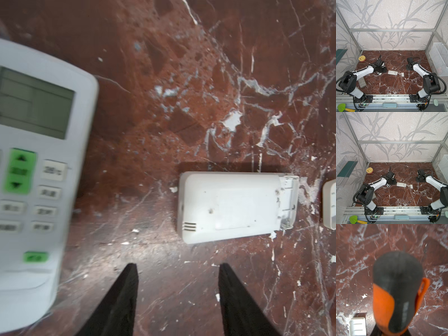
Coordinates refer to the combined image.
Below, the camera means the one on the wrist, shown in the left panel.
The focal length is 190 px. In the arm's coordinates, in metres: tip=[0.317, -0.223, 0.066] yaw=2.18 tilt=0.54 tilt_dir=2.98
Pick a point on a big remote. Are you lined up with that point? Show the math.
Big remote: pixel (6, 180)
Going straight down, the gripper lands at: (147, 230)
Error right in the image ≈ -0.078 m
Error up in the image ≈ 0.044 m
Image right, in the arm's axes = (cos(yaw), sin(yaw)) = (cos(2.18), sin(2.18)) = (-0.572, 0.820)
Image up, in the arm's axes = (-sin(yaw), cos(yaw)) = (-0.820, -0.572)
Move = error right × image right + error up × image up = -0.078 × (-0.572, 0.820) + 0.044 × (-0.820, -0.572) = (0.009, -0.089) m
Goal = tip + move = (0.317, -0.223) + (0.009, -0.089) = (0.326, -0.312) m
Distance to move = √(0.009² + (-0.089)²) = 0.089 m
Lined up (within 0.02 m)? 0.089 ≥ 0.02, so no
